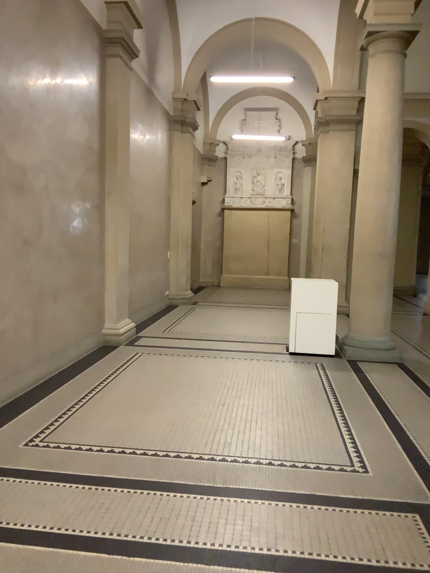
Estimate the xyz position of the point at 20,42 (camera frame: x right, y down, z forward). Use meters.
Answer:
(-1.70, -2.11, 4.12)

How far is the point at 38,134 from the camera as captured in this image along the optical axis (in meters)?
4.50

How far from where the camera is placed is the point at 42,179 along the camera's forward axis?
4648mm

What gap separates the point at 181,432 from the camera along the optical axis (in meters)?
3.66

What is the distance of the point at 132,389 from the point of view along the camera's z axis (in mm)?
4629

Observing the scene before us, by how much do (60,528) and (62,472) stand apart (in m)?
0.61

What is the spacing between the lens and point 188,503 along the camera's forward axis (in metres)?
2.69

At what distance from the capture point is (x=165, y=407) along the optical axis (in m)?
4.18

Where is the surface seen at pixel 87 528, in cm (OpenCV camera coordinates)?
(-66, 125, 244)

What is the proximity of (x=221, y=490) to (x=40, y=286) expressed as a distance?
288 cm

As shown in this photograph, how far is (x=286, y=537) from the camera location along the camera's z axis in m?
2.40

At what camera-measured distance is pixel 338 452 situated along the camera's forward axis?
3402mm

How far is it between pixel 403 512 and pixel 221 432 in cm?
145

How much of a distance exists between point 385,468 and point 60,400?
2.78 meters

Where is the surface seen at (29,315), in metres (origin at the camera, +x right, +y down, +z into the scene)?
(-1.81, 0.30, 4.59)

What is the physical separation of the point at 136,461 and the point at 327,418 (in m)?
1.70

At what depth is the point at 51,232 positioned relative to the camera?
4.87 m
